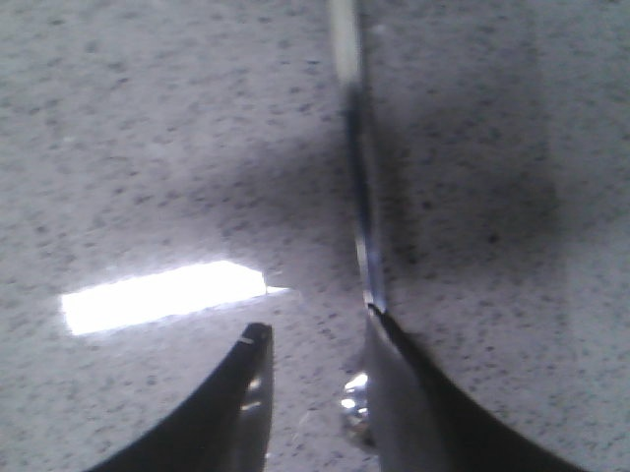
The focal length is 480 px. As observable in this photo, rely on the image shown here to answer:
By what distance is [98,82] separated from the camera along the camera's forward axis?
169mm

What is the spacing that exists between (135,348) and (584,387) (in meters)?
0.17

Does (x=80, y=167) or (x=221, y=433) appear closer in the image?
(x=221, y=433)

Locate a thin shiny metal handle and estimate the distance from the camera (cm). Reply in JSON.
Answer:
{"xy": [359, 197], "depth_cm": 17.4}

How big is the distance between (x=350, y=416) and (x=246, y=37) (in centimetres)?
14.5

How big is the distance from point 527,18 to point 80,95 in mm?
155

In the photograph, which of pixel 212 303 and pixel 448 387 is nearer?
pixel 448 387

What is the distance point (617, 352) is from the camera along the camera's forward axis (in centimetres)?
18.3

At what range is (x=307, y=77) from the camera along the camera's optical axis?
6.61 inches

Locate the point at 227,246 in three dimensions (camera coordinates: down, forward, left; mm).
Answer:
(8, 178, 31)

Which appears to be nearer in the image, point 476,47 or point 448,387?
point 448,387

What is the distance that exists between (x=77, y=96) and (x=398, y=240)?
124 mm

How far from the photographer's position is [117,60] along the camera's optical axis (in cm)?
16.8

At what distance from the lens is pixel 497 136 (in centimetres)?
17.0

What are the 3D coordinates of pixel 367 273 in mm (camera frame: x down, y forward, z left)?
(18, 179, -21)

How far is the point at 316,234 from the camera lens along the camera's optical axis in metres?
0.18

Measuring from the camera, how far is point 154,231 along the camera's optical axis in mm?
177

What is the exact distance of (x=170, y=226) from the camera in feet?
0.58
